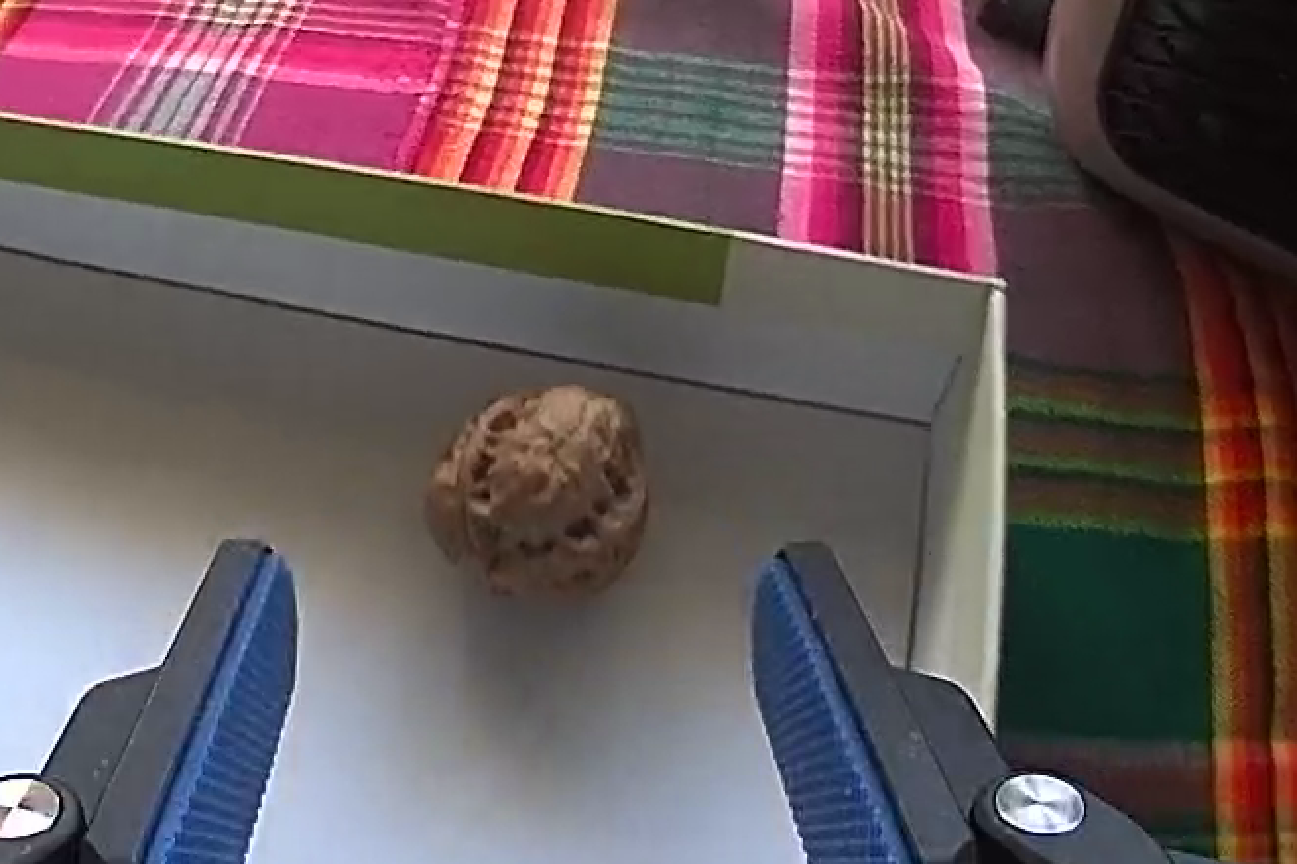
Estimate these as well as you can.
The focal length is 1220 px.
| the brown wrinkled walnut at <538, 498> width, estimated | 28 mm |
